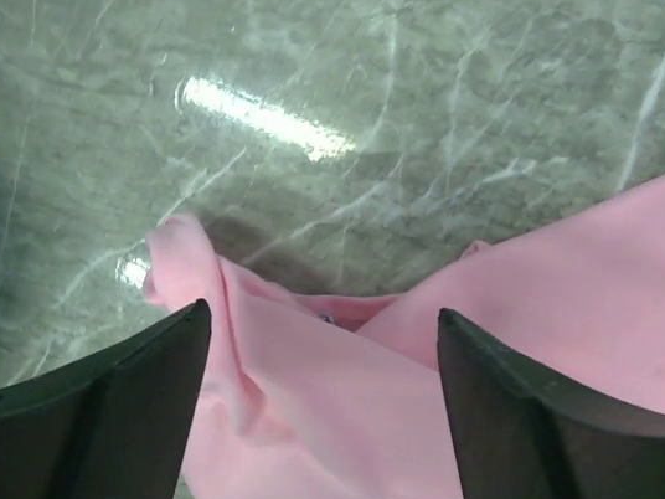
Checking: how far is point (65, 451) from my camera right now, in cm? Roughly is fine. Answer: 7 centimetres.
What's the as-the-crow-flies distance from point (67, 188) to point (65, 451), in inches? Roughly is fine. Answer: 8 inches.
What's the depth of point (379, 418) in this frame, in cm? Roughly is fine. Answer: 23 centimetres.
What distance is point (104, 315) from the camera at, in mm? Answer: 256 millimetres.
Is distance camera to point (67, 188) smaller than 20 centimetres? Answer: No.
